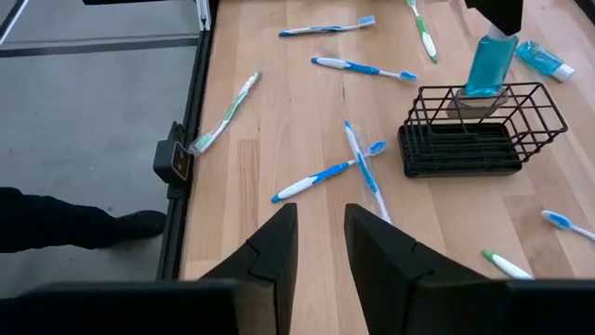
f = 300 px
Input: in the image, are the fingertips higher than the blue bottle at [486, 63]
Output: No.
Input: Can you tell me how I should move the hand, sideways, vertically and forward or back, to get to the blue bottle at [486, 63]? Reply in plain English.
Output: The arm brings its fingertips to the blue bottle at [486, 63] by translating the gripper 18.3 cm right, 4.5 cm up and 22.7 cm forward.
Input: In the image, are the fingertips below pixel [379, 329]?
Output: No.
